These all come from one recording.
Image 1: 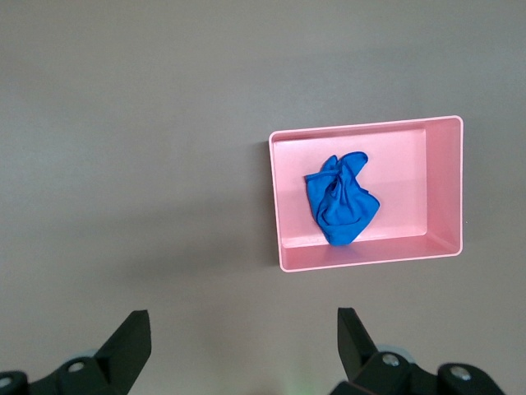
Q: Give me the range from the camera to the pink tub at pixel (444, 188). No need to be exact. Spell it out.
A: five hundred seventy-nine millimetres
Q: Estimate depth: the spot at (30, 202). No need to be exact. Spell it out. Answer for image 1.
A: six hundred twenty-two millimetres
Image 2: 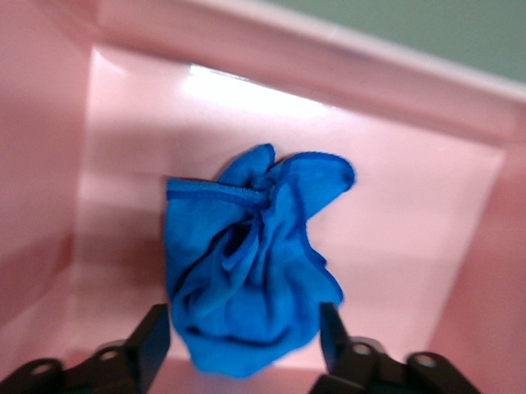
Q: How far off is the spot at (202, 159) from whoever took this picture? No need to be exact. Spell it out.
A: two hundred nine millimetres
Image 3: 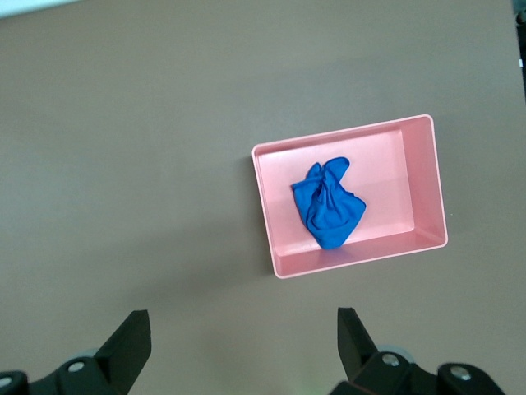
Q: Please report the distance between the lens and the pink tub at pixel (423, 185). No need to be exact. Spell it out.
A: six hundred nine millimetres
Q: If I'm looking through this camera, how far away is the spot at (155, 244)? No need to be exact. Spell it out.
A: six hundred fifty-three millimetres
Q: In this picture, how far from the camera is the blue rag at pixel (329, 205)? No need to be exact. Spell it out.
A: six hundred twenty-eight millimetres
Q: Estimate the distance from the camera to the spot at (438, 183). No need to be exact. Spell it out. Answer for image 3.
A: five hundred sixty-eight millimetres
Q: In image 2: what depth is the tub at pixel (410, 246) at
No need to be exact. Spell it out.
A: two hundred fifty-one millimetres
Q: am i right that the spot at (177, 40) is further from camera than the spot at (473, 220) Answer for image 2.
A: no
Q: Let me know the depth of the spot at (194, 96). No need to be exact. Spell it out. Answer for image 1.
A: five hundred ninety-five millimetres
